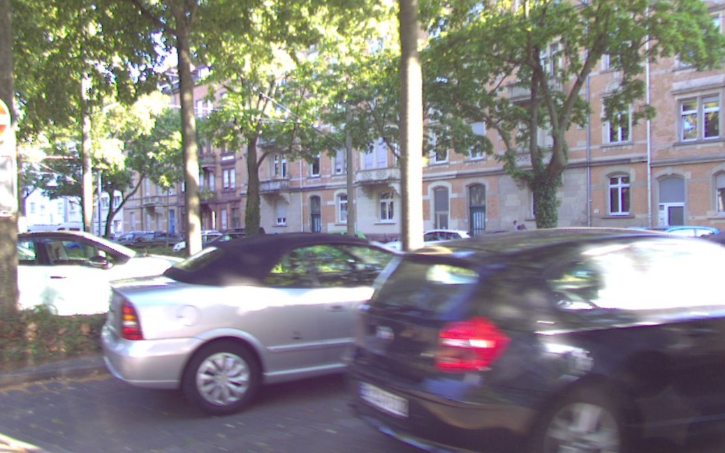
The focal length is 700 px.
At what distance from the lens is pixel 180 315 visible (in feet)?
17.6

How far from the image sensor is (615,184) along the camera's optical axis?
4043cm

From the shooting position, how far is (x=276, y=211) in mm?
58662

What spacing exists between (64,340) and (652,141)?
33.6 m

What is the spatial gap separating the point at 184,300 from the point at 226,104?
27031 mm

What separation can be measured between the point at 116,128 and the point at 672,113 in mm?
35155

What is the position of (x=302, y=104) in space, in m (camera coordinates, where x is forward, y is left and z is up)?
(31.86, 2.79, 5.42)

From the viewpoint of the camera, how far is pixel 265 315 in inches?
220

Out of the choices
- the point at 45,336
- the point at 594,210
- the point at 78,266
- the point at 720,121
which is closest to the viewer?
the point at 45,336

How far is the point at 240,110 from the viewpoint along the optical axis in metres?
33.8

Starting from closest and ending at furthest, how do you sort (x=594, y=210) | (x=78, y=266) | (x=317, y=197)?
(x=78, y=266), (x=594, y=210), (x=317, y=197)

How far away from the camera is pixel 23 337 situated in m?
7.44

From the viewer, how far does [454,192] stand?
147 ft

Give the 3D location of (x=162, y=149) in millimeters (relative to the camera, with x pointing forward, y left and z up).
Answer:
(51537, 15024, 5587)

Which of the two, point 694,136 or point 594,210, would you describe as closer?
point 694,136

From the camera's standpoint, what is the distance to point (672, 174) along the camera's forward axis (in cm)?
3480

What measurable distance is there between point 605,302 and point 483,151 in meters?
25.6

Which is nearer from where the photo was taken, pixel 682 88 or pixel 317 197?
pixel 682 88

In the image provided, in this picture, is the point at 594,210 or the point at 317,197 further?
the point at 317,197

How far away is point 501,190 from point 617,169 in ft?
23.4

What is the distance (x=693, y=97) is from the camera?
3405cm

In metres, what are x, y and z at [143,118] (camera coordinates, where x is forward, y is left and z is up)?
(47.83, 15.23, 7.32)

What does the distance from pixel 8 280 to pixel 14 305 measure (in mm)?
286
